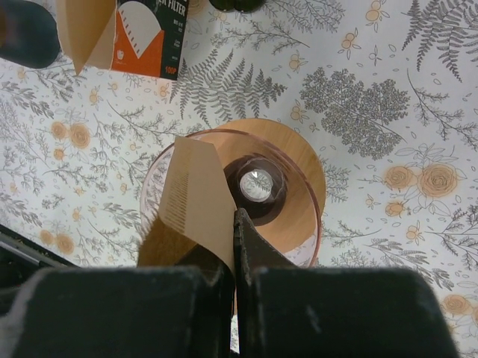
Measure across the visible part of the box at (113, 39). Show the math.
Actual size ~ 14.2 cm
Opposite edges: (60, 39), (182, 39)
Size in pixels = 182 - 60 = 122 px
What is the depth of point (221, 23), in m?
0.358
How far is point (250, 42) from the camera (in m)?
0.354
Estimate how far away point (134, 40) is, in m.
0.292
